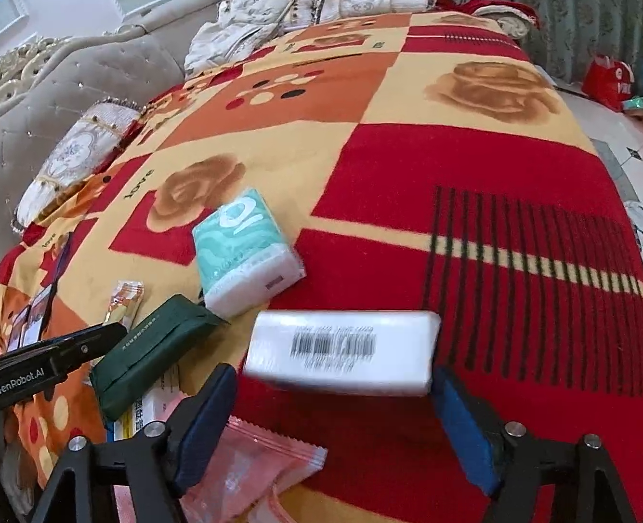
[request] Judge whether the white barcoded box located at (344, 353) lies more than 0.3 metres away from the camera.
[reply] No
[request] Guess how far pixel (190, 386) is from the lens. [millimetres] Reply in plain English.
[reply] Along the camera's viewing axis, pixel (190, 386) is 140 millimetres out.
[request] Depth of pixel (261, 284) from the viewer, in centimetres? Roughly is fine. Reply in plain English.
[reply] The range from the camera to pixel (261, 284) is 15 centimetres.
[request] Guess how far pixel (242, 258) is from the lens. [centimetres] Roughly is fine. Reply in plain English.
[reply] In camera coordinates, pixel (242, 258) has a depth of 15 centimetres.
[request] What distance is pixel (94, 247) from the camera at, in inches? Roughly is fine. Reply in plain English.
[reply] Along the camera's viewing axis, pixel (94, 247) is 11 inches out.
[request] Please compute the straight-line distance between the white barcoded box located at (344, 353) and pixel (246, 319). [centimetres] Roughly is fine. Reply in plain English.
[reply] The 3D distance between the white barcoded box located at (344, 353) and pixel (246, 319) comes to 7 centimetres.
